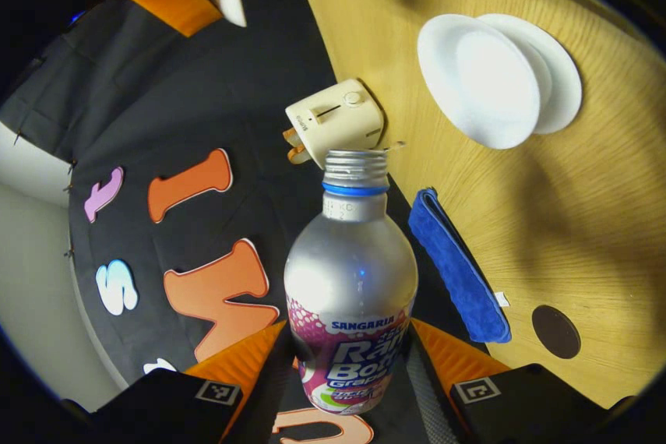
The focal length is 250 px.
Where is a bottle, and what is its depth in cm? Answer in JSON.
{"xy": [351, 279], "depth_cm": 8.5}
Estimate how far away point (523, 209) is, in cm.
18.2
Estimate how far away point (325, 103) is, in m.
0.38
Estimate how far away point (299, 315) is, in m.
0.10
